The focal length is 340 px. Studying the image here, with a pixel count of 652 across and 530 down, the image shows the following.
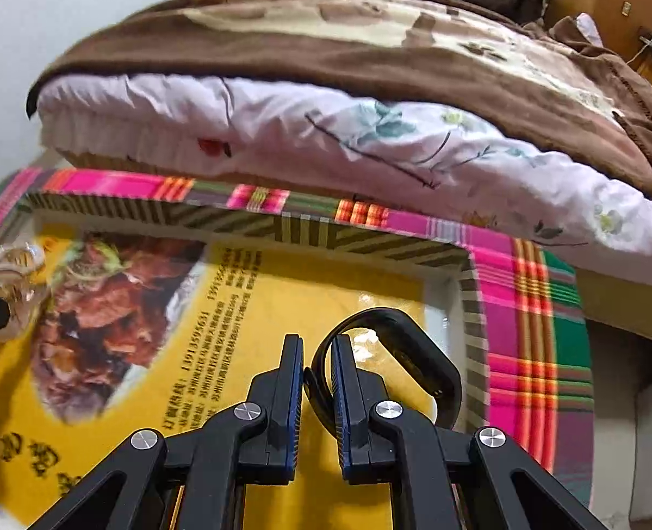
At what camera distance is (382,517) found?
0.117 m

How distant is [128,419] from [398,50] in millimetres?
702

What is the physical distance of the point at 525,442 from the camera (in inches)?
5.40

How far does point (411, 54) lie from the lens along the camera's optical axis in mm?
554

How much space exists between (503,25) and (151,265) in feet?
5.644

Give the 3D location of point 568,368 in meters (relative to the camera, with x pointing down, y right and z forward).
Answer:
(0.065, 0.152, 0.161)

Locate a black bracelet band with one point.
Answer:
[403,348]

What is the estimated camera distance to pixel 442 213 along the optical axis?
1.368ft

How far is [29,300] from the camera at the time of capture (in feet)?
0.486

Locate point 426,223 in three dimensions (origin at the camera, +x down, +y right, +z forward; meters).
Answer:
(-0.028, 0.069, 0.222)

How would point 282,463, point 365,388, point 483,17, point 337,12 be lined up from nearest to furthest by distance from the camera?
1. point 282,463
2. point 365,388
3. point 337,12
4. point 483,17

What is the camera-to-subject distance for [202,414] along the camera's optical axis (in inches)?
5.49

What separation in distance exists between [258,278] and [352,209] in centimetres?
8.2

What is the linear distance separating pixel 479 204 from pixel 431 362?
1.104ft

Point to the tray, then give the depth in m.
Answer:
(305,288), 0.184 m

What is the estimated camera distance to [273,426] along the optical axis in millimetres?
73

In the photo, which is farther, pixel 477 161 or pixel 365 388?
pixel 477 161

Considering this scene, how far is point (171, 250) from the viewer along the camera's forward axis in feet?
0.639

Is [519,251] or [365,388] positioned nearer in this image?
[365,388]
